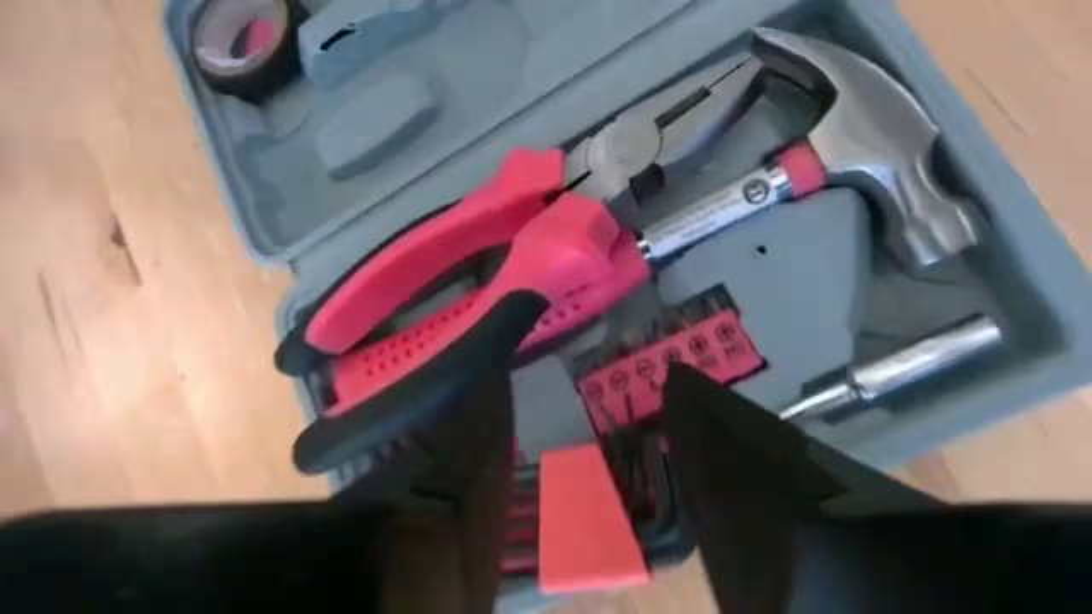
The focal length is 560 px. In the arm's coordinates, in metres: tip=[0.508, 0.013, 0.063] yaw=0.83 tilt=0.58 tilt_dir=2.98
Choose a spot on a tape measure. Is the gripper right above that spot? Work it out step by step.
Tape measure: at (244, 48)
Going straight down, the gripper lands at: (651, 391)
Error right in the picture ≈ -0.160 m
Error up in the picture ≈ 0.137 m
Picture right, in the arm's axes = (cos(yaw), sin(yaw)) = (cos(0.83), sin(0.83)) = (0.675, 0.738)
Picture up, in the arm's axes = (-sin(yaw), cos(yaw)) = (-0.738, 0.675)
Move = error right × picture right + error up × picture up = -0.160 × (0.675, 0.738) + 0.137 × (-0.738, 0.675) = (-0.209, -0.026) m
Target = tip + move = (0.508, 0.013) + (-0.209, -0.026) = (0.299, -0.013) m
Length of the move = √((-0.209)² + (-0.026)²) = 0.211 m
Lined up (within 0.02 m)? 0.211 ≥ 0.02, so no
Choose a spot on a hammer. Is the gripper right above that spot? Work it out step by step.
Hammer: at (862, 152)
Going straight down, the gripper lands at: (651, 391)
Error right in the picture ≈ 0.058 m
Error up in the picture ≈ 0.063 m
Picture right, in the arm's axes = (cos(yaw), sin(yaw)) = (cos(0.83), sin(0.83)) = (0.675, 0.738)
Picture up, in the arm's axes = (-sin(yaw), cos(yaw)) = (-0.738, 0.675)
Move = error right × picture right + error up × picture up = 0.058 × (0.675, 0.738) + 0.063 × (-0.738, 0.675) = (-0.007, 0.085) m
Target = tip + move = (0.508, 0.013) + (-0.007, 0.085) = (0.501, 0.098) m
Length of the move = √((-0.007)² + 0.085²) = 0.085 m
Lined up (within 0.02 m)? 0.085 ≥ 0.02, so no
